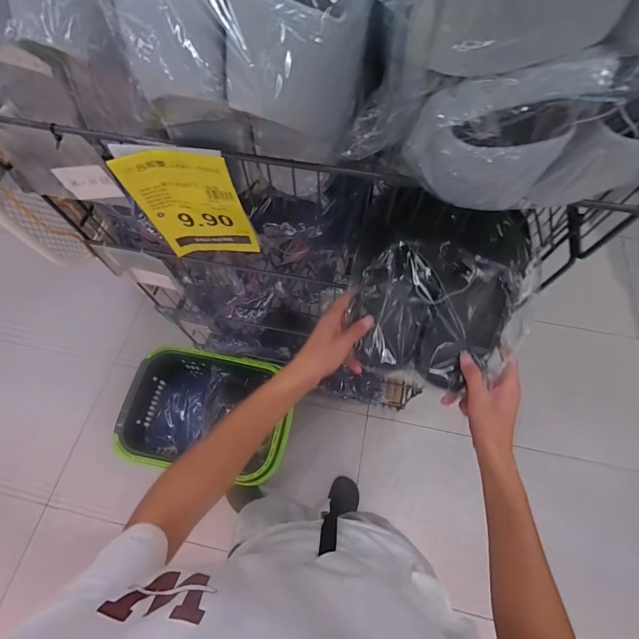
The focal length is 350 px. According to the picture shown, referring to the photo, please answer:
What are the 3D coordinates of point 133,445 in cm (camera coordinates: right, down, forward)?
(-61.1, 41.3, 113.6)

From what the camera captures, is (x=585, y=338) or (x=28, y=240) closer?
(x=28, y=240)

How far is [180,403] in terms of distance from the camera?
1.179m

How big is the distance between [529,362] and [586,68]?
1.892 meters

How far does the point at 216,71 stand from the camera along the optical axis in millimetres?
301

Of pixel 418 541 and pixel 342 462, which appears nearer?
pixel 418 541

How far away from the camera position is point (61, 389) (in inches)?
75.54

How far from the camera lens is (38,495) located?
1.852m

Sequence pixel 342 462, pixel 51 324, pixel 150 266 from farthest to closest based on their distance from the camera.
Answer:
pixel 51 324 → pixel 342 462 → pixel 150 266

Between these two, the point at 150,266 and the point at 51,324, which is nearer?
the point at 150,266

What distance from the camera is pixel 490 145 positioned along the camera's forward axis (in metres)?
0.260

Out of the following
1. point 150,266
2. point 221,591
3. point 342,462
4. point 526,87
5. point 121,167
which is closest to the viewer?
point 526,87

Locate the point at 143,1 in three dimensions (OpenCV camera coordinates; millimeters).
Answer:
(-138, -249, 271)

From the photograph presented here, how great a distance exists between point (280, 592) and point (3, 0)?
0.605m

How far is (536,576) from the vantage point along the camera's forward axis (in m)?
0.365

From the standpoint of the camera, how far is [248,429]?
1.400 feet

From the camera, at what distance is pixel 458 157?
0.279 meters

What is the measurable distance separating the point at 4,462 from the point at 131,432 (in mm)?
1336

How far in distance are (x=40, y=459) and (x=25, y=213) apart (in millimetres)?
1940

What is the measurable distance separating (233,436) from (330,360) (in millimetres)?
152

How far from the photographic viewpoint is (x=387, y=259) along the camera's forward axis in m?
0.460

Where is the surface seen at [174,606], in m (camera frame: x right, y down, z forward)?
(-0.104, 0.205, 0.248)

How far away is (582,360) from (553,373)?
0.165 meters
